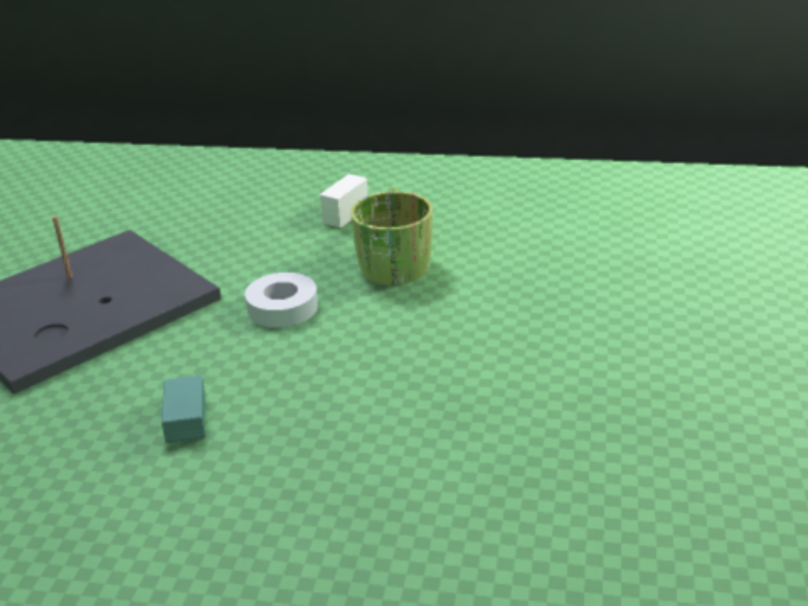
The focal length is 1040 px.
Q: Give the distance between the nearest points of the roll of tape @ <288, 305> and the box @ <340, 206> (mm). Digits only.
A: 125
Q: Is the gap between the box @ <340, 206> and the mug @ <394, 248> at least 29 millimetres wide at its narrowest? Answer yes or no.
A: yes
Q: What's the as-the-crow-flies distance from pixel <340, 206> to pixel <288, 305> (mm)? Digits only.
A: 184
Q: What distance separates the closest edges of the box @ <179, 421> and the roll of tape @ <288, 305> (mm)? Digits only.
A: 105
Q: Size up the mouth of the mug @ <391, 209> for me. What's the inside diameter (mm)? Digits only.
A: 72
